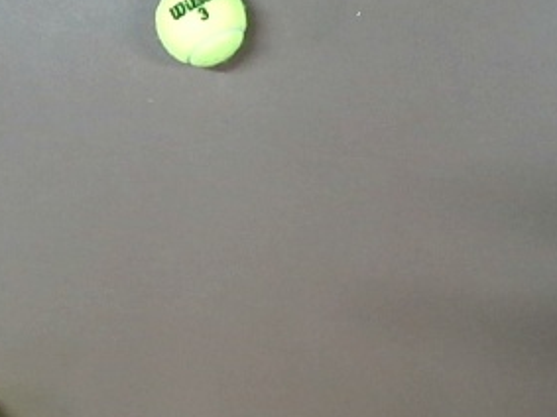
How far into the scene is the surface at <323, 89>, counting from the camera? Answer in cm.

The surface at <323, 89> is at a depth of 63.1cm.

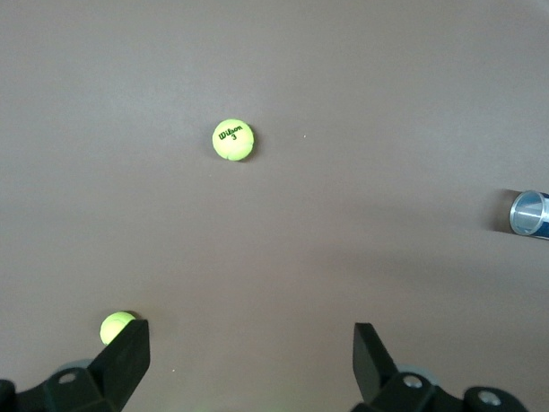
How far into the scene is the surface at <494, 125>, counting from the camera? Answer in cm.

The surface at <494, 125> is at a depth of 60.2cm.

